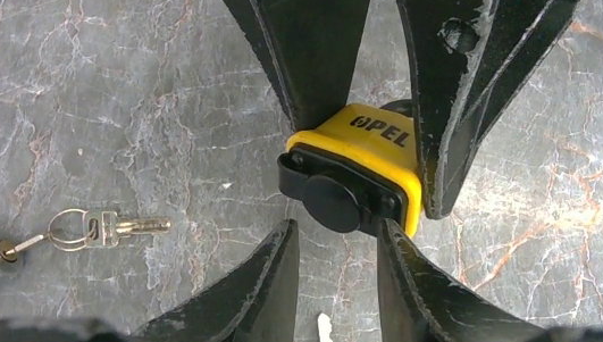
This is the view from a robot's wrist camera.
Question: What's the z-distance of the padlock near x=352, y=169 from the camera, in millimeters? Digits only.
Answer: 151

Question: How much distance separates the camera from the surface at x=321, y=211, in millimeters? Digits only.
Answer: 158

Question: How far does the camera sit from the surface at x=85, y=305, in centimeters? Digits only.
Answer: 24.3

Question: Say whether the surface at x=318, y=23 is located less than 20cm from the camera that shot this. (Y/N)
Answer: Y

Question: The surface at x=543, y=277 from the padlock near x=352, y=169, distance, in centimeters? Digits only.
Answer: 14.3

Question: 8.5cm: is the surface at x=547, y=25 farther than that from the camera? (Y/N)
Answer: Y

